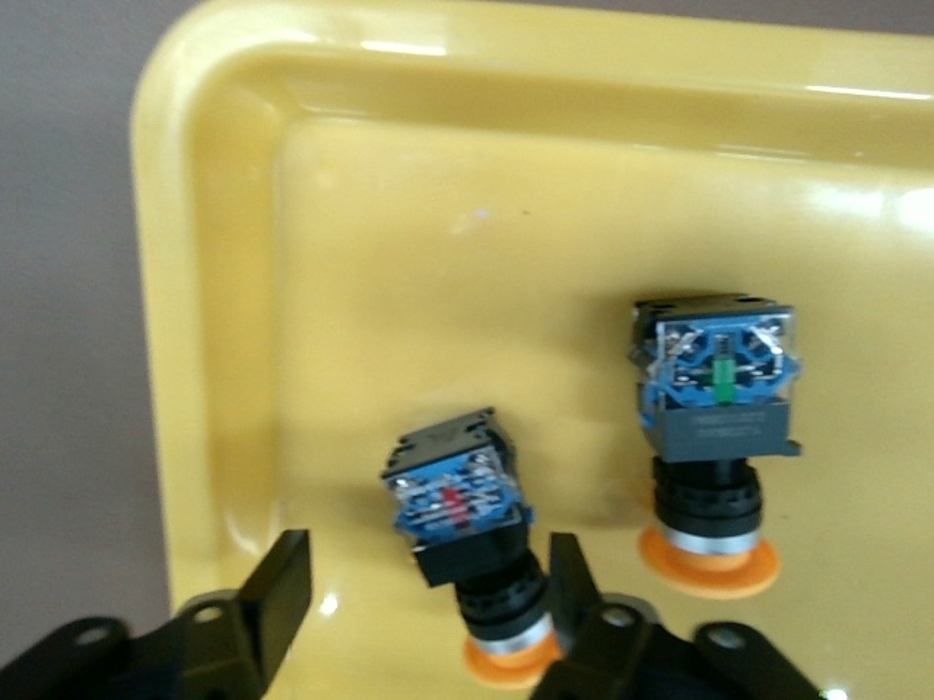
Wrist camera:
How far away from the fingertips is the yellow tray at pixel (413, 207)? Roughly is fine. Reply in plain English.
Answer:
10 centimetres, roughly.
